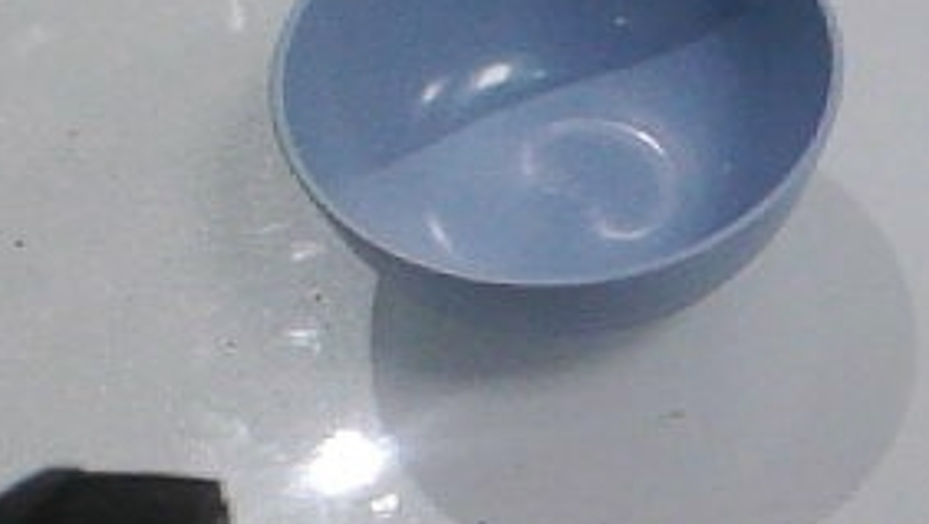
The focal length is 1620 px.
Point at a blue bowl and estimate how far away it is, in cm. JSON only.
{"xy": [558, 90], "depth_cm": 44.2}
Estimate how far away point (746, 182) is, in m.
0.409
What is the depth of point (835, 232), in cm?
42.0
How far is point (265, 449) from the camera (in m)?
0.385
